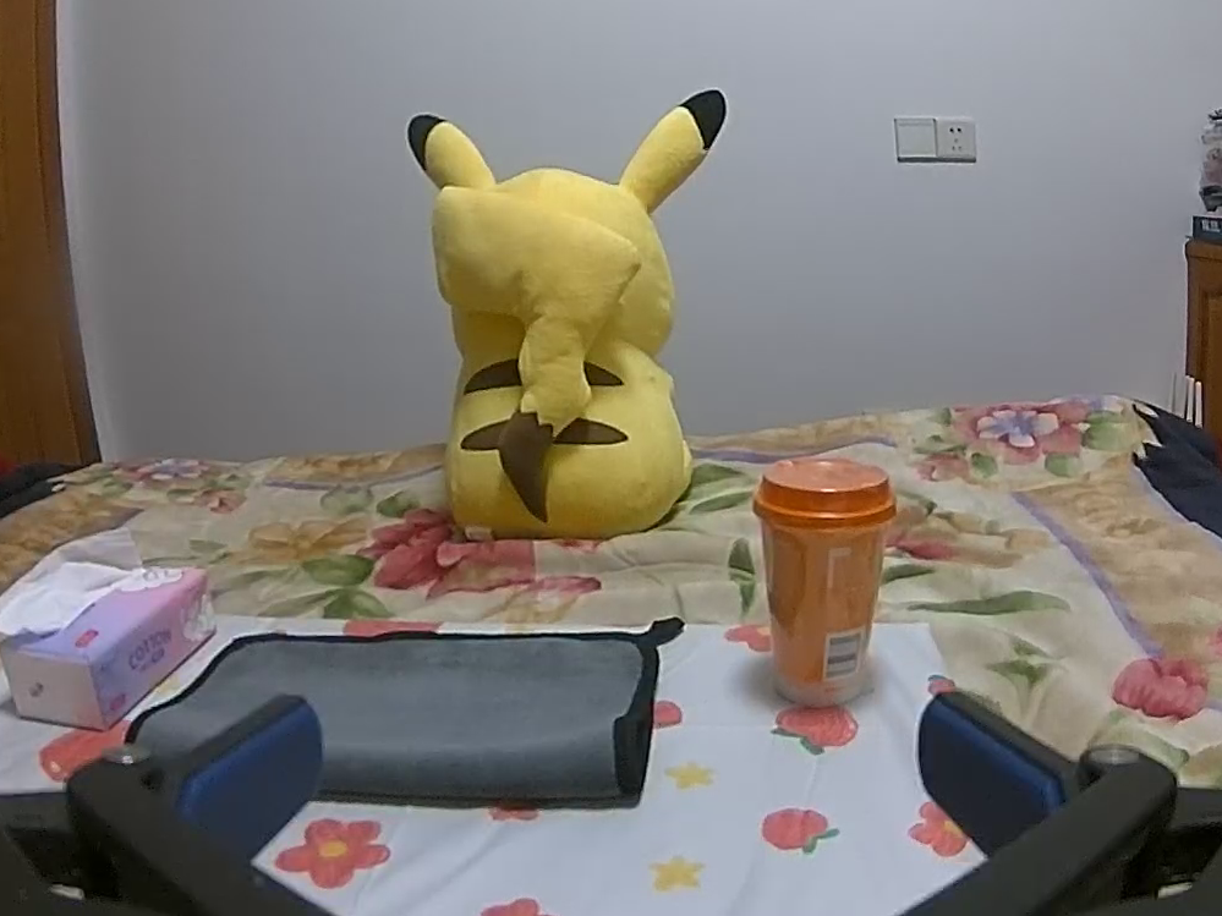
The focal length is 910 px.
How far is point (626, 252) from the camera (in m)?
0.81
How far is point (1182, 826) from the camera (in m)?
0.08
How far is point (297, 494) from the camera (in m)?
1.07
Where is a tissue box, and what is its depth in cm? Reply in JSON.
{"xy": [100, 667], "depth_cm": 50.6}
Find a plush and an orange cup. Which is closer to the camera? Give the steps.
Plush: pixel (555, 280), depth: about 78.9 cm
Orange cup: pixel (827, 511), depth: about 48.5 cm
Comparison: 48.5 < 78.9
Closer: orange cup
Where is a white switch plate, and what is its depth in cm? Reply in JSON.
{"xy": [949, 131], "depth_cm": 167.4}
